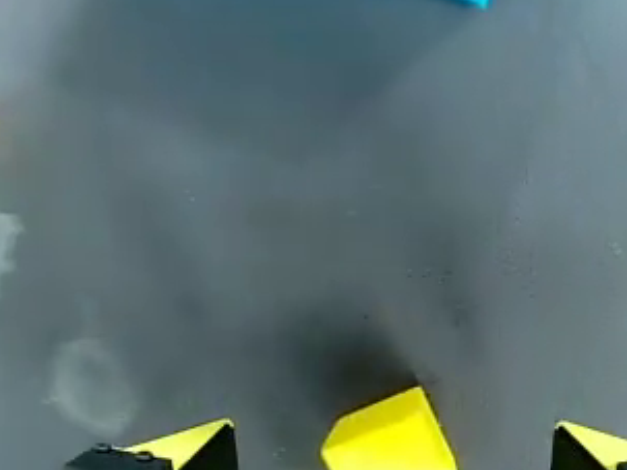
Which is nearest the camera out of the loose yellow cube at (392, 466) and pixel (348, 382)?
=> the loose yellow cube at (392, 466)
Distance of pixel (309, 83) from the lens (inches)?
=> roughly 6 inches
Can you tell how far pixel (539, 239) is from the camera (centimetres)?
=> roughly 13 centimetres
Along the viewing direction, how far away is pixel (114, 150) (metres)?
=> roughly 0.17 metres
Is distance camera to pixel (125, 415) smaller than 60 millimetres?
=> no
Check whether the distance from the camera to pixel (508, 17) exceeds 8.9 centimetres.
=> yes
